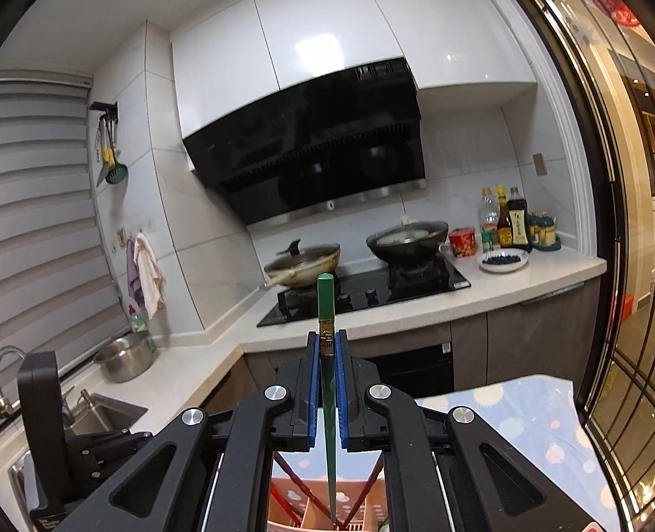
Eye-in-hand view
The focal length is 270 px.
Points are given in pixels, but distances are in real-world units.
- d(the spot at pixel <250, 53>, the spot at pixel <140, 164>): 0.60 m
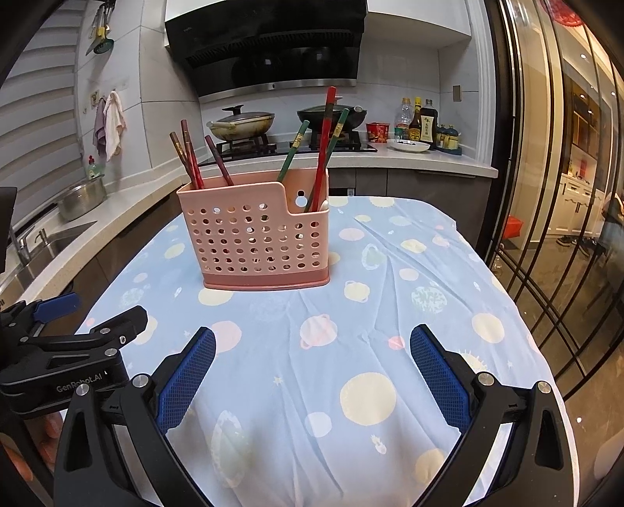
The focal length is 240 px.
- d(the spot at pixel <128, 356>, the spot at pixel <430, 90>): 1.69 m
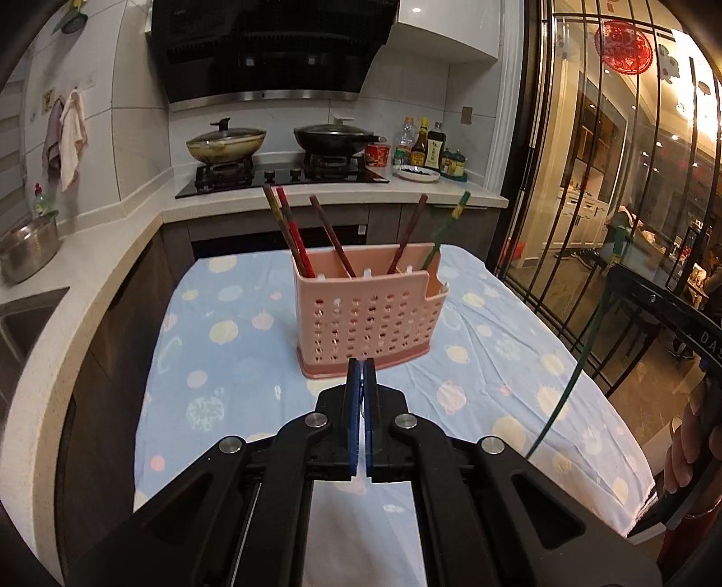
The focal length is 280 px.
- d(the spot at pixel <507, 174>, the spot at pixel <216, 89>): 1.33 m
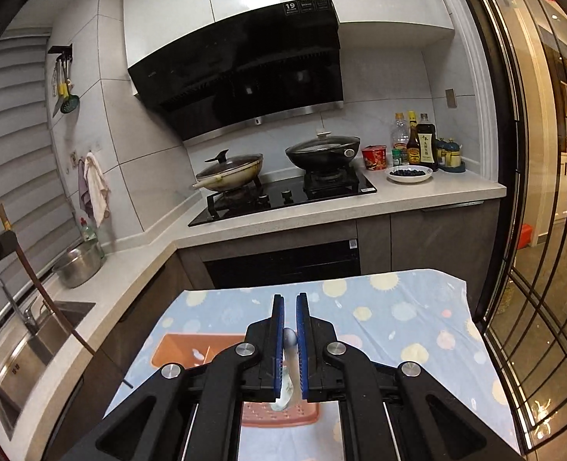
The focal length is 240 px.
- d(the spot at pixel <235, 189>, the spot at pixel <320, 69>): 0.69 m
